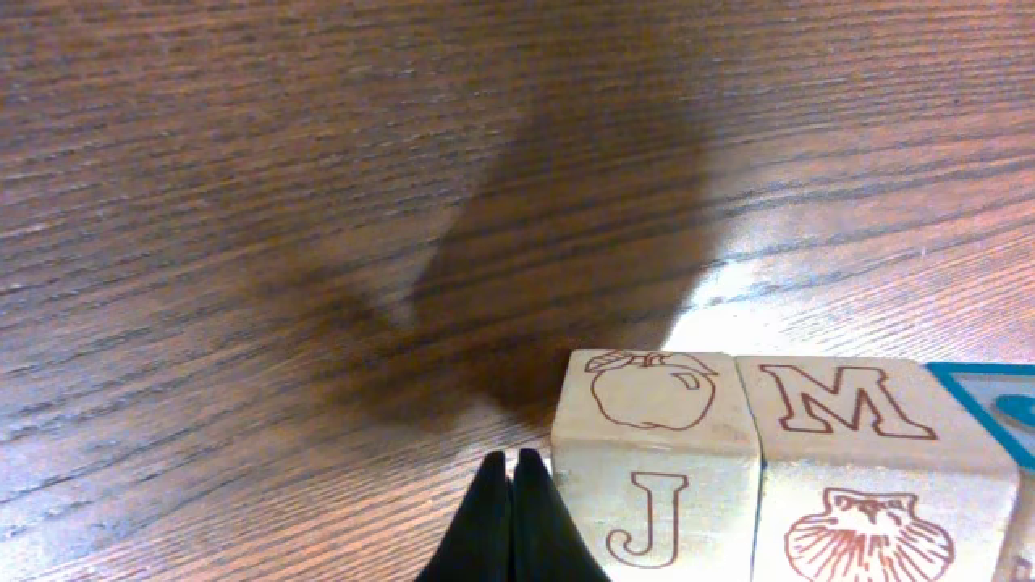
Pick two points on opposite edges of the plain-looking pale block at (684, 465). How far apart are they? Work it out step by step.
Actual span: about 3.0 cm
Edge pixels: (553, 465), (759, 465)
Apparent span = 759 - 553 = 206 px
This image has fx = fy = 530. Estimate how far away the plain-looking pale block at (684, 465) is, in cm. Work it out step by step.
Depth = focal length * actual span / apparent span = 530 * 3.0 / 206 = 7.7 cm
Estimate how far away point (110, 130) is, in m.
0.067
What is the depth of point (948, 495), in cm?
7.4
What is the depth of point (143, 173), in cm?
7.0
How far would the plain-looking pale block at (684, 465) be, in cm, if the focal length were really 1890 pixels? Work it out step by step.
Depth = focal length * actual span / apparent span = 1890 * 3.0 / 206 = 27.5 cm
